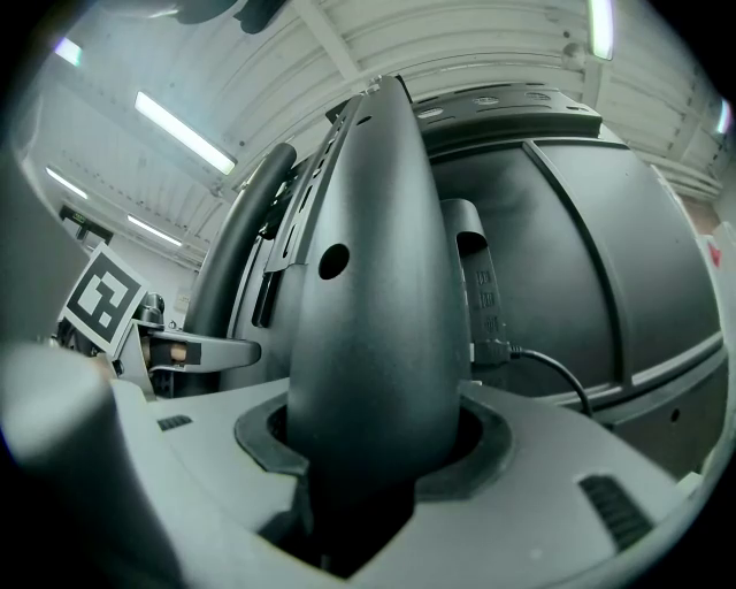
Camera-wise, the surface at <391, 242> or the surface at <252, 166>, which is closer?
Answer:
the surface at <391, 242>
Tell me the distance from the viewpoint to the surface at <255, 155>.
Answer:
approx. 4.3 ft
